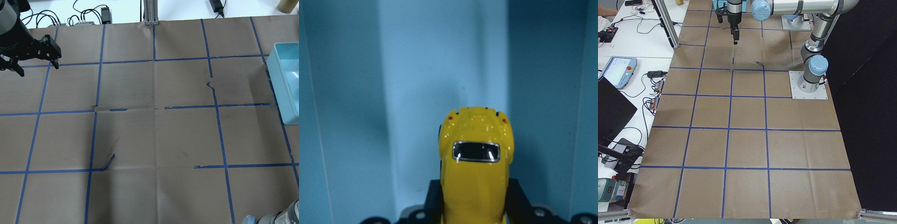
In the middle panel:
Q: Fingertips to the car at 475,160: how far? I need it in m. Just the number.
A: 0.040
